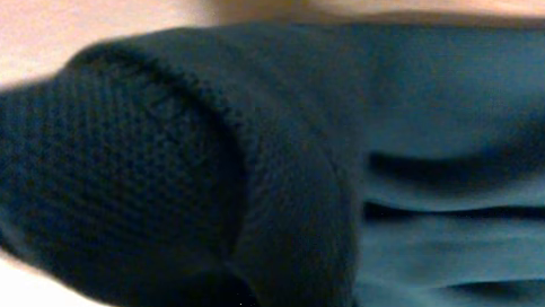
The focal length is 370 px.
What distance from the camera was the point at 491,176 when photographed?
0.18 meters

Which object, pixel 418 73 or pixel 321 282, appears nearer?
pixel 321 282

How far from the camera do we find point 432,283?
19.8cm

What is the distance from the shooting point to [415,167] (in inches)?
7.00

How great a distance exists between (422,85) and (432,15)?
0.098 feet

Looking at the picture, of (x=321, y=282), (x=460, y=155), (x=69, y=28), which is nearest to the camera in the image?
(x=321, y=282)

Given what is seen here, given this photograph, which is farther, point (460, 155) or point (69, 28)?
point (460, 155)

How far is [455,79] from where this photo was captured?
6.38 inches

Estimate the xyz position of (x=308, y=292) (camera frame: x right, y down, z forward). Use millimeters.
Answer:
(8, 31, 81)

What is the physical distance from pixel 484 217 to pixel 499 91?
0.217ft

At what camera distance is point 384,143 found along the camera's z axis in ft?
0.57

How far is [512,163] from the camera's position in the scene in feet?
0.57

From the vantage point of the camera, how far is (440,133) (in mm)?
171

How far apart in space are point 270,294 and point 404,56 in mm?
124

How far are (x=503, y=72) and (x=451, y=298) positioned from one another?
12.9 centimetres

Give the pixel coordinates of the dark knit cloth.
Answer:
[267, 189]

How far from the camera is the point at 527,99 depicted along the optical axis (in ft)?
0.55

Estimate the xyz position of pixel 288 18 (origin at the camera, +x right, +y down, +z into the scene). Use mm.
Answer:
(7, -56, 156)
